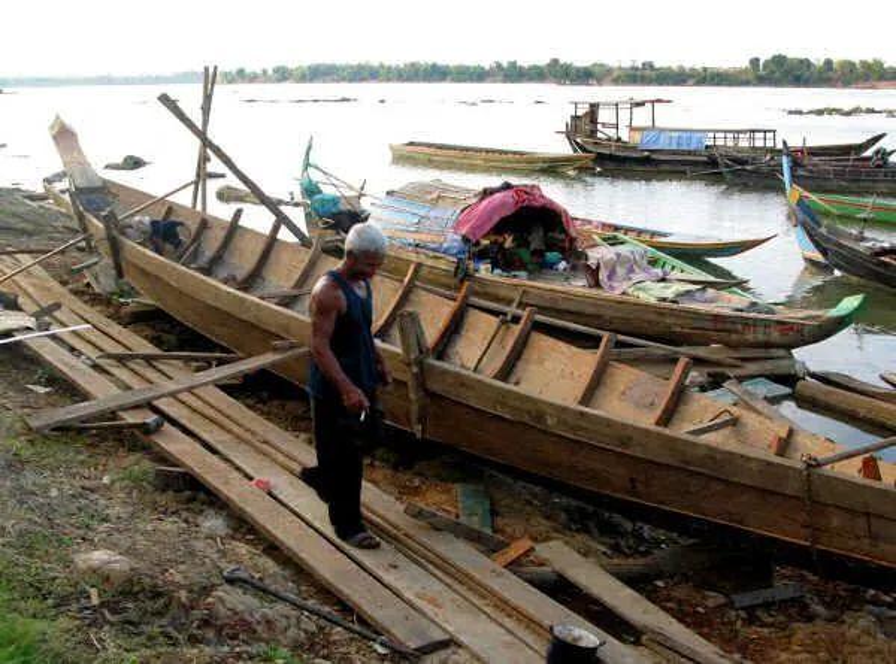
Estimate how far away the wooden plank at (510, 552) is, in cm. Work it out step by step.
Endpoints: (496, 563), (531, 539)
Physical size ~ 22.7 cm
Apparent size = sqrt((531 - 496)**2 + (563 - 539)**2) = 42 px
Focal length ~ 870 px
Depth = focal length * physical size / apparent size = 870 * 22.7 / 42 = 470.2 cm
